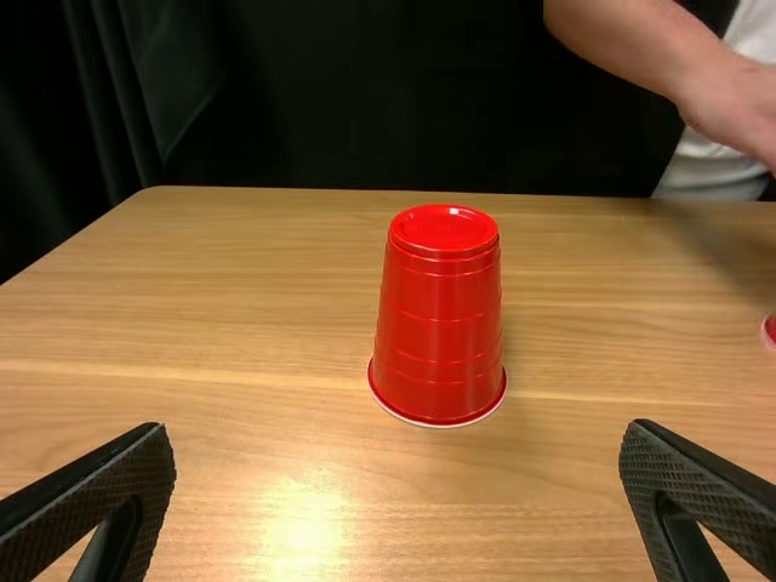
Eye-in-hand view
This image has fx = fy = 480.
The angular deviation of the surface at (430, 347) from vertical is 7 deg.
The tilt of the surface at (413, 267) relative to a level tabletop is 77 deg.
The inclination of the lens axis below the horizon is 33 deg.
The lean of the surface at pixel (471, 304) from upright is 8 deg.
